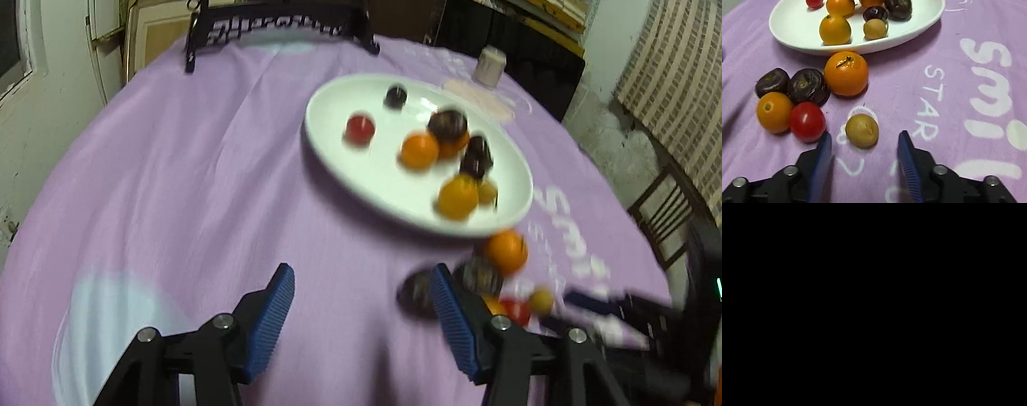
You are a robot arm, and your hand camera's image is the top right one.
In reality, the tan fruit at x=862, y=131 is 2.5 centimeters wide.
